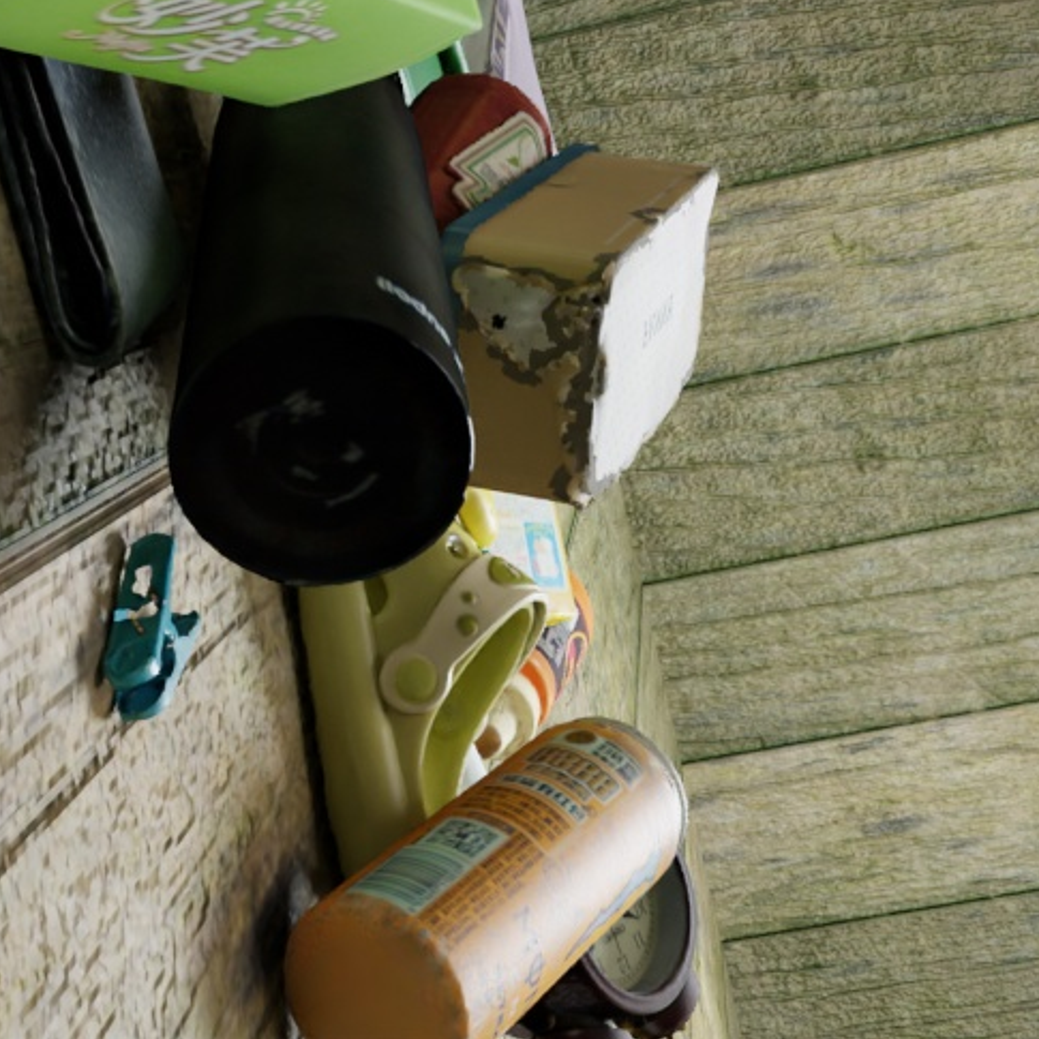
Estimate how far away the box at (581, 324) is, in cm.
66.1
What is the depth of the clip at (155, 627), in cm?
46.0
